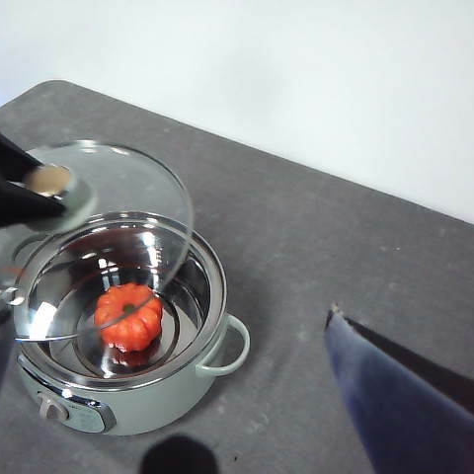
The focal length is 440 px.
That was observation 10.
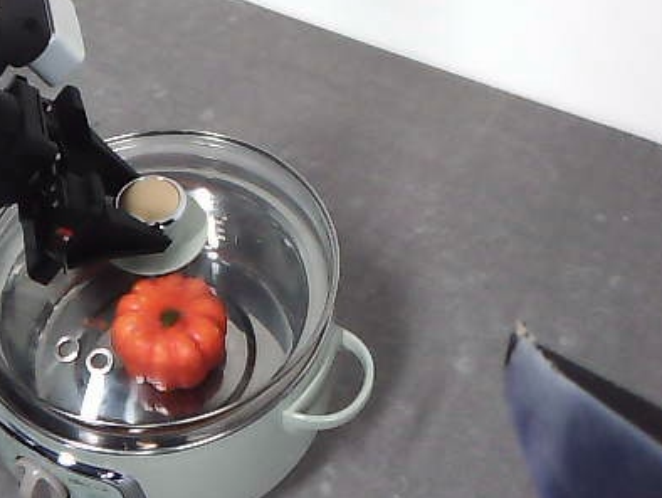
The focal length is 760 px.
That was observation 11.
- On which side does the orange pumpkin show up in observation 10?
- Left
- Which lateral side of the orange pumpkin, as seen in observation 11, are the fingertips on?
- Right
